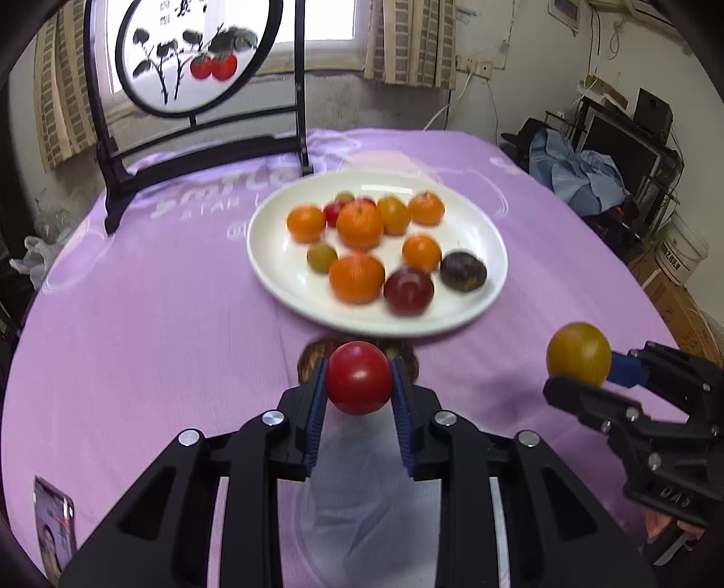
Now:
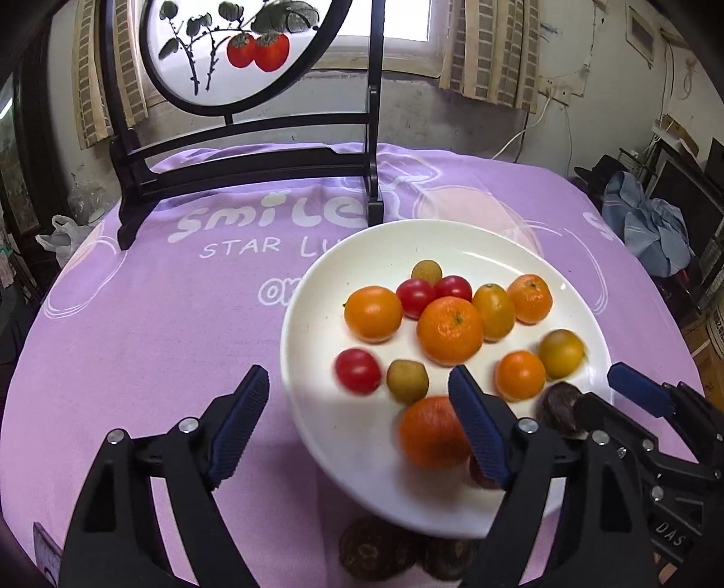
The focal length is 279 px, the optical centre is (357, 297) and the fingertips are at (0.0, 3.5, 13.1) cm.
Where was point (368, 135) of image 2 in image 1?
[297, 120]
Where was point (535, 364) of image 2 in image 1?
[430, 241]
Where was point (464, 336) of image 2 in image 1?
[365, 222]
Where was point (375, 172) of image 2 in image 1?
[305, 147]
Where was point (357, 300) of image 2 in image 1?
[294, 213]
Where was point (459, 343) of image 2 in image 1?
[363, 227]
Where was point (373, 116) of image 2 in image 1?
[301, 105]
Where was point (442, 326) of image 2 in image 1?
[349, 218]
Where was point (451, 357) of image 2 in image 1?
[358, 237]
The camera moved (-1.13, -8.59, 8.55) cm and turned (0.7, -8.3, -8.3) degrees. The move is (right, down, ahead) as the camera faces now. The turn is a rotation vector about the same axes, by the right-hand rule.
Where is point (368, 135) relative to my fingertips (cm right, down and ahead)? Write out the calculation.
In image 1: (297, 120)
Lens distortion: too large to triangulate
Depth ≈ 27.3 cm
Right of the camera ≈ 1.2 cm
Down from the camera ≈ -18.2 cm
Offset = (right, down, depth) − fingertips = (1.2, -18.2, 27.3) − (0.0, 3.5, 13.1) = (1.2, -21.7, 14.2) cm
Between the fingers? no
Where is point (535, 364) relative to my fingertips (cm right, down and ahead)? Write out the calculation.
In image 1: (430, 241)
Lens distortion: too large to triangulate
Depth ≈ 14.9 cm
Right of the camera ≈ 11.4 cm
Down from the camera ≈ 4.3 cm
Offset = (right, down, depth) − fingertips = (11.4, 4.3, 14.9) − (0.0, 3.5, 13.1) = (11.4, 0.8, 1.8) cm
Between the fingers? no
